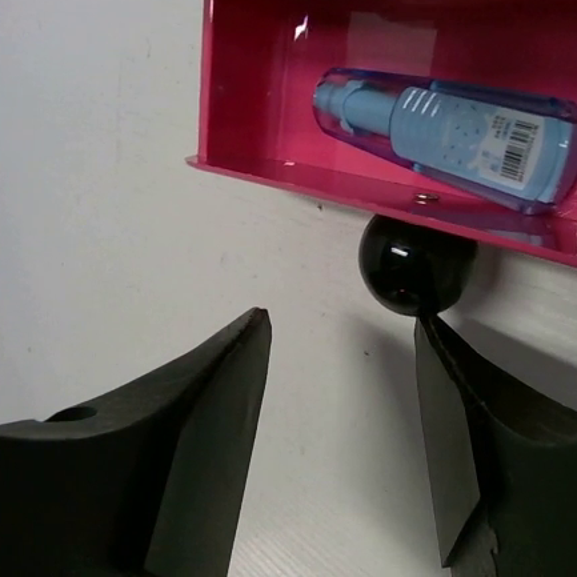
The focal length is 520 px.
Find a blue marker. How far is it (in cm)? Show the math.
Location: (451, 139)
Edge pixels: (439, 180), (456, 83)
Size in pixels = √((456 - 439)² + (180 - 83)²) = 98 px
True size ≈ 2.6 cm
Depth = focal length × true size / size in pixels = 520 × 2.6 / 98 = 13.8 cm
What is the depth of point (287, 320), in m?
0.209
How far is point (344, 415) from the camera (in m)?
0.190
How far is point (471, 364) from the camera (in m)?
0.101
